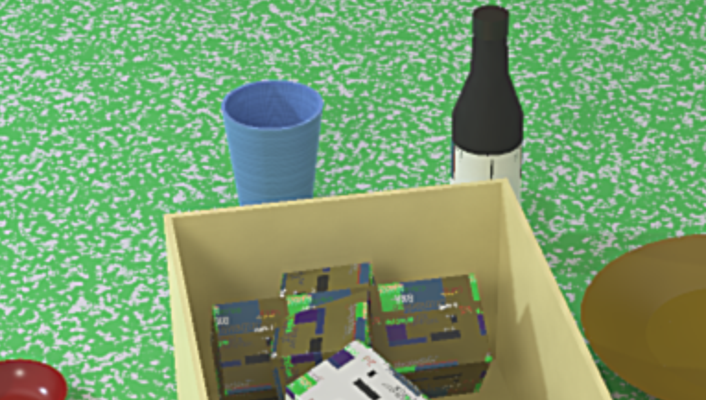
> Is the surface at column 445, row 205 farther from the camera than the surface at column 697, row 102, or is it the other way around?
the surface at column 697, row 102
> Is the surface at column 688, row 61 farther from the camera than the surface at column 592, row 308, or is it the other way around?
the surface at column 688, row 61
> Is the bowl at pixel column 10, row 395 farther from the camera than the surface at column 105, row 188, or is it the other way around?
the surface at column 105, row 188
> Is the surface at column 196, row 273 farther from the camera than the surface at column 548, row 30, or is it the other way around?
the surface at column 548, row 30
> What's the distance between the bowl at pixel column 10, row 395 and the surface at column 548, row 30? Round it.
0.8 m
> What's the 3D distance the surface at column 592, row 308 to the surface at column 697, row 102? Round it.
0.4 m
